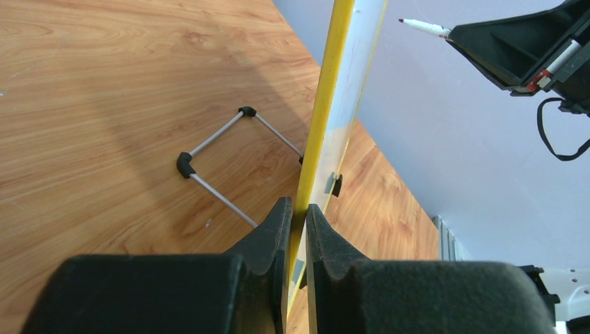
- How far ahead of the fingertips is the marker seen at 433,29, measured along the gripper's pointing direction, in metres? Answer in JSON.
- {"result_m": 0.219}
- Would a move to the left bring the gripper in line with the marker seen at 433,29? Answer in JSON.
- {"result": false}
